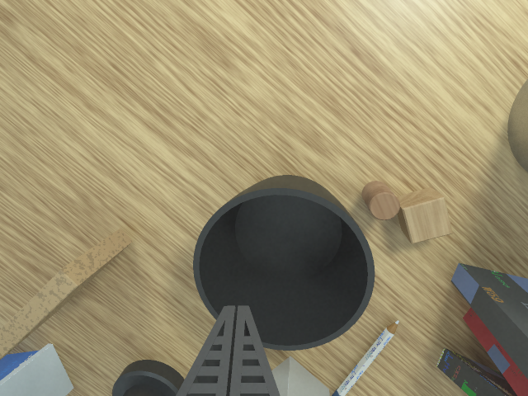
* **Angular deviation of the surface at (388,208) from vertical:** 90 degrees
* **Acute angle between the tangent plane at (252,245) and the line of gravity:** 90 degrees
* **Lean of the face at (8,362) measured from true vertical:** 0 degrees
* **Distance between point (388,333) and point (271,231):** 155 millimetres
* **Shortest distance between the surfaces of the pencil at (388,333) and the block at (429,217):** 94 millimetres
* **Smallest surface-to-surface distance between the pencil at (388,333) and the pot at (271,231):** 84 millimetres
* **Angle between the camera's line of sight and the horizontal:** 72 degrees
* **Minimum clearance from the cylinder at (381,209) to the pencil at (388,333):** 121 millimetres
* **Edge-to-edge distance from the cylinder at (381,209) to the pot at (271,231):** 15 millimetres
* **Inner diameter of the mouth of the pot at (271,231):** 121 millimetres
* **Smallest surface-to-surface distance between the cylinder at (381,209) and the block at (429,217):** 4 millimetres
